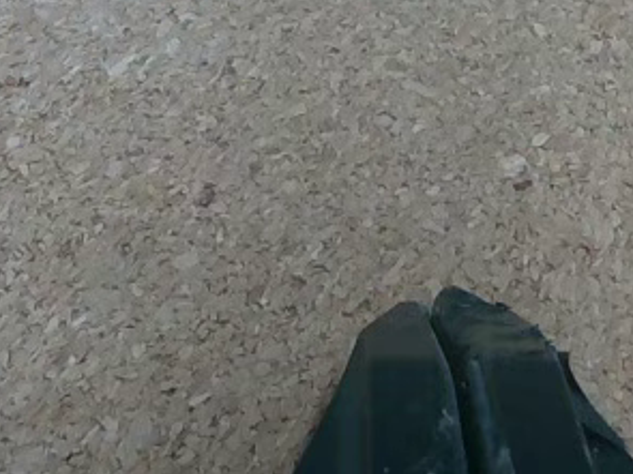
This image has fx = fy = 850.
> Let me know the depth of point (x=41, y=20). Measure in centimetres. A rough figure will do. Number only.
14
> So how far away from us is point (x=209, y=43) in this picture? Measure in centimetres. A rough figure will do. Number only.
14
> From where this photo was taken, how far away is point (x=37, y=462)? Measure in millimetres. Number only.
97
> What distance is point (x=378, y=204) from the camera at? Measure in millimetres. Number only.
118
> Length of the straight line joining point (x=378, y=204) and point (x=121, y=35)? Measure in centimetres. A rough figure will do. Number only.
5
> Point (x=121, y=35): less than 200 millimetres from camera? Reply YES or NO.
YES
